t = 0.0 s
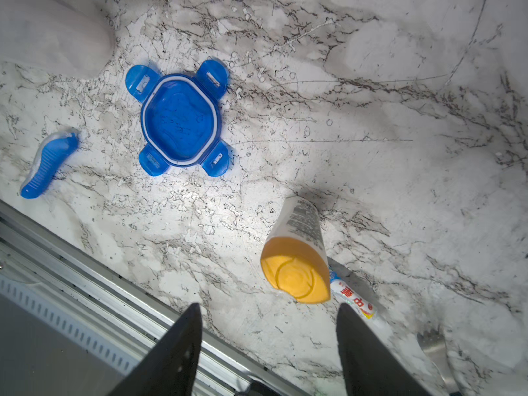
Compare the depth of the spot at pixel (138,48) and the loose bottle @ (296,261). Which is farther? spot at pixel (138,48)
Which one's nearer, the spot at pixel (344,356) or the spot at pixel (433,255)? spot at pixel (344,356)
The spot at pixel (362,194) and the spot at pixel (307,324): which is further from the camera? spot at pixel (307,324)
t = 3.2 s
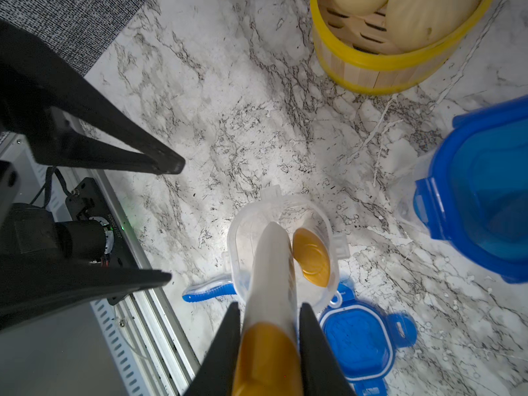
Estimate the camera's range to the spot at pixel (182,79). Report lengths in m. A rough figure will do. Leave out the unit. 0.34
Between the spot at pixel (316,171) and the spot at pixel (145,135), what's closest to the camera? spot at pixel (145,135)
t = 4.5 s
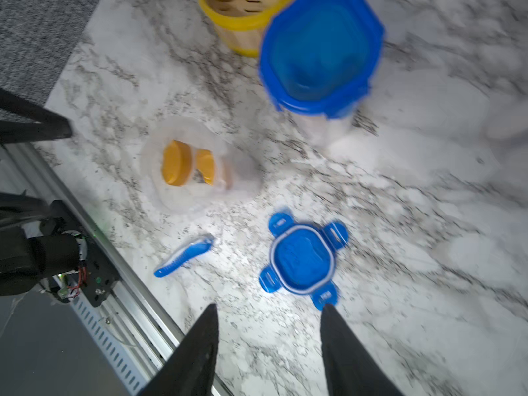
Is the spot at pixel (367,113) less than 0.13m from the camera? No.
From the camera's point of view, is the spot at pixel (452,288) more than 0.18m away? Yes.
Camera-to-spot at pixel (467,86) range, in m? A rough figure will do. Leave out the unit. 0.25
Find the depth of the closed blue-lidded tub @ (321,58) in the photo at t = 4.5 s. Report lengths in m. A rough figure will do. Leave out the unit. 0.16
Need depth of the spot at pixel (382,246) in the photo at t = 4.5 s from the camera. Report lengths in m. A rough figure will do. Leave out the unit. 0.27
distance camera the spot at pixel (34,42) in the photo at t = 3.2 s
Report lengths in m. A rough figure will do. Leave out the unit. 0.09
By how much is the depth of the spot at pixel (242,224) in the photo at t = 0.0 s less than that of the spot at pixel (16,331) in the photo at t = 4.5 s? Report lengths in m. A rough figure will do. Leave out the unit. 0.21
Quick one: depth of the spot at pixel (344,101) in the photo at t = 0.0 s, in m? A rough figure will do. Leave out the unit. 0.20
